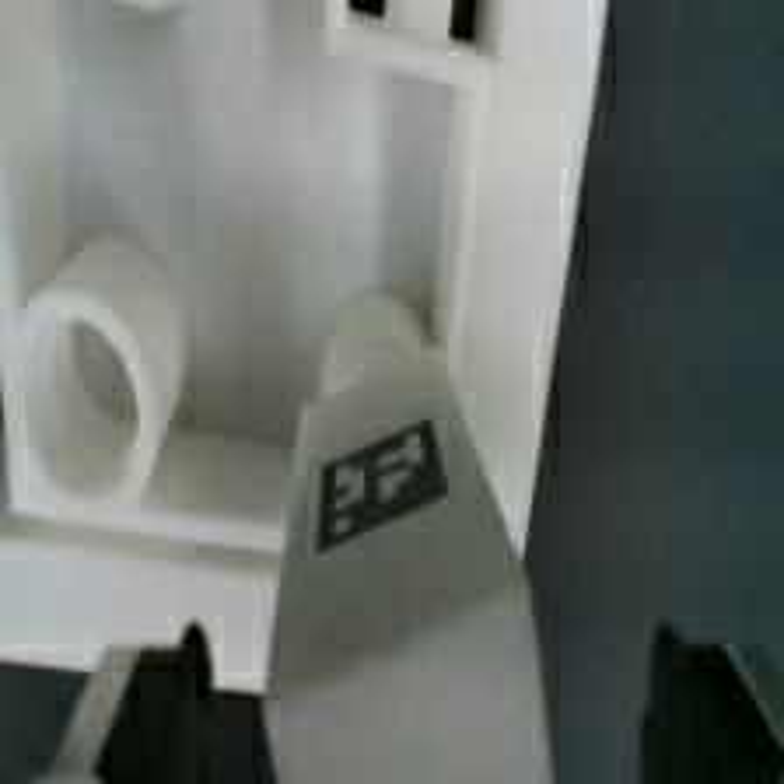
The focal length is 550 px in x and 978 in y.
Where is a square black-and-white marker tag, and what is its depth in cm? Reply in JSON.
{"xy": [383, 484], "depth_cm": 9.6}
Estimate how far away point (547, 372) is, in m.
0.133
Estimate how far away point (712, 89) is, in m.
0.150
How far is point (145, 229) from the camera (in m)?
0.146
